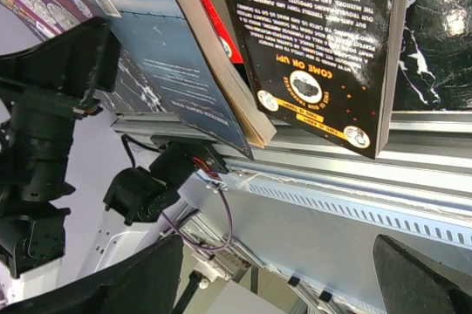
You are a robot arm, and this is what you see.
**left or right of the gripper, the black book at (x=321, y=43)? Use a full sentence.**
Relative to my fingers, the black book at (x=321, y=43) is on my right.

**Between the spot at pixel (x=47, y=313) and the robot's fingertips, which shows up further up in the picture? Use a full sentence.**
The robot's fingertips are further up in the picture.

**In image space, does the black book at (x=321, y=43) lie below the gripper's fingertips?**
No.

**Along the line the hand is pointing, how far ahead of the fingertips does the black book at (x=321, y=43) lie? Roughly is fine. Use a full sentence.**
Looking down the gripper's axis, the fingertips are behind the black book at (x=321, y=43) by 139 millimeters.

